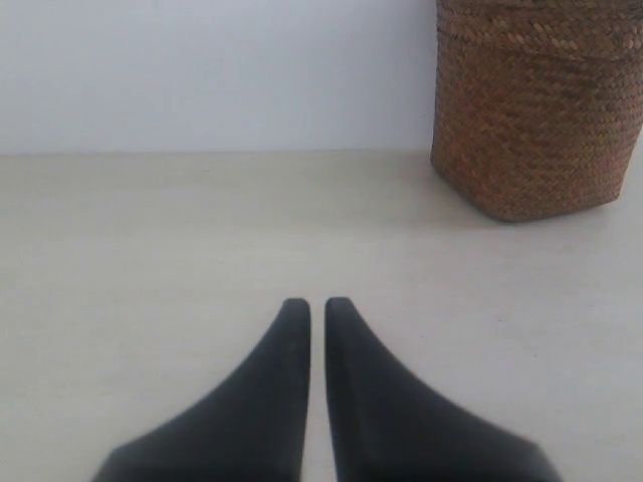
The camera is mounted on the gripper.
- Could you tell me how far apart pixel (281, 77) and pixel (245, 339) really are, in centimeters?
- 37.2 centimeters
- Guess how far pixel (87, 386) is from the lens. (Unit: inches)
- 13.2 inches
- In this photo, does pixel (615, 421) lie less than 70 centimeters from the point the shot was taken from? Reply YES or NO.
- YES
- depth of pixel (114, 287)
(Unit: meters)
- 0.424 meters
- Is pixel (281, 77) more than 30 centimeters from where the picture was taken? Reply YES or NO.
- YES
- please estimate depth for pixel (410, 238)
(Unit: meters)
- 0.496 meters
